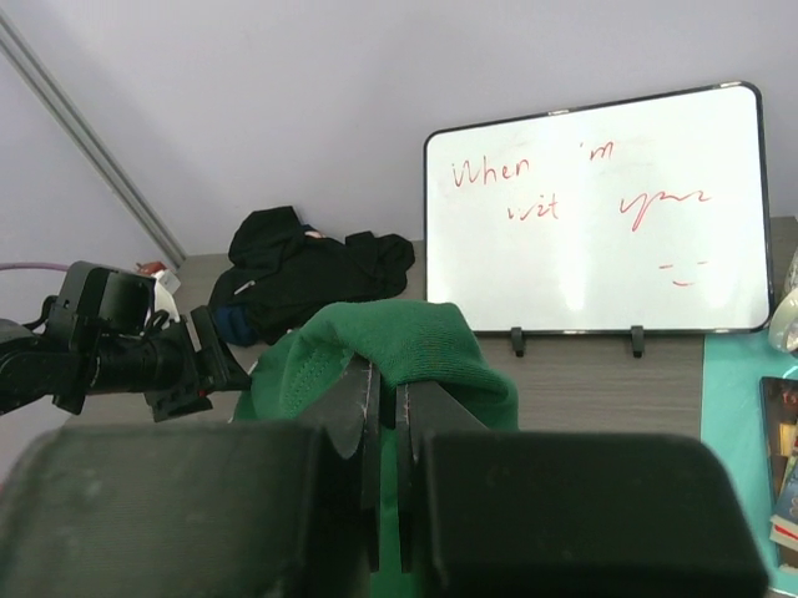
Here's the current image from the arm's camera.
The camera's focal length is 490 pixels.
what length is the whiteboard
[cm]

about 41.3 cm

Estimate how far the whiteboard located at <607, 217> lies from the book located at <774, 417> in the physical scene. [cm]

about 28.3 cm

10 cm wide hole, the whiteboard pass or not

no

